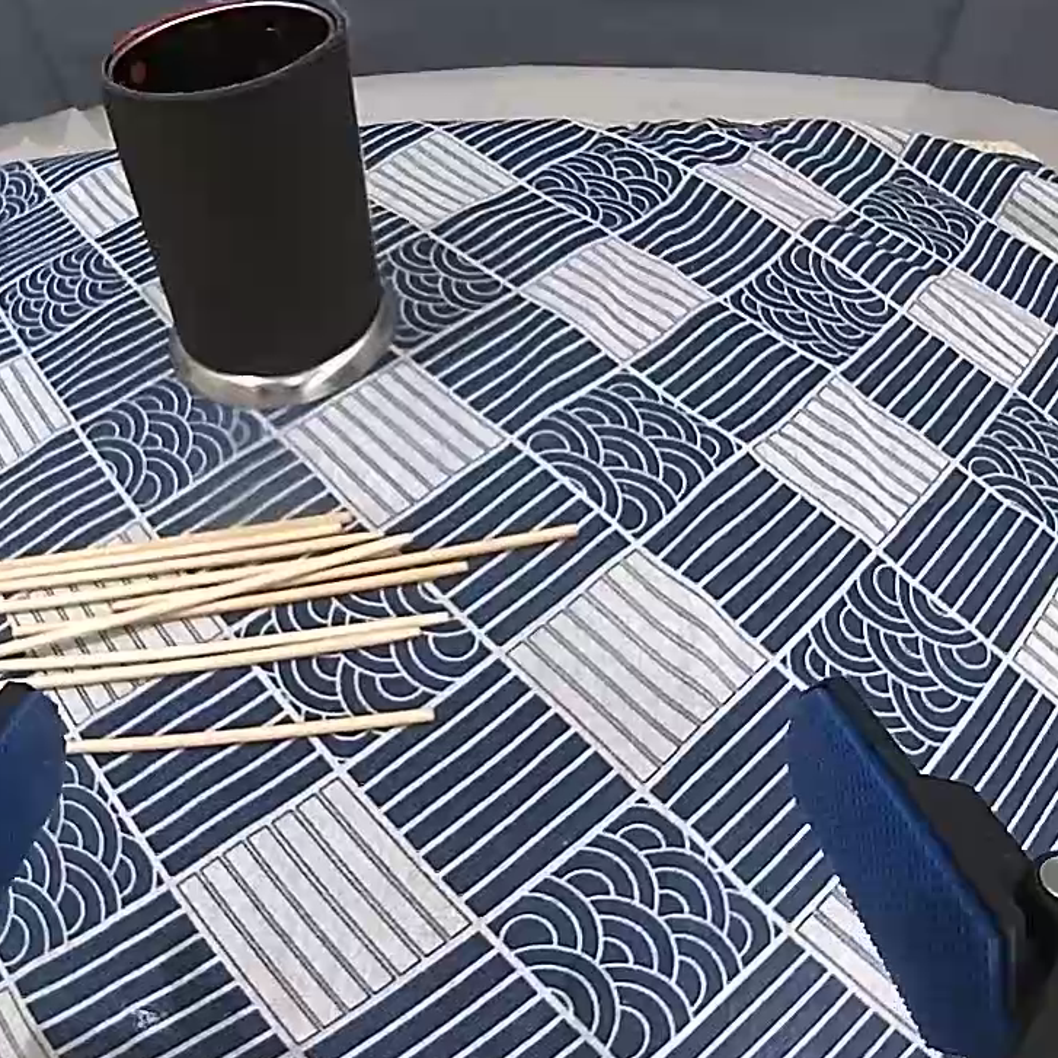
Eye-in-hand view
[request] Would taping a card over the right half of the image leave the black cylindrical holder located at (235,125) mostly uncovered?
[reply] yes
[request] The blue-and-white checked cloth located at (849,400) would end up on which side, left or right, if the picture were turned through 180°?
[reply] left
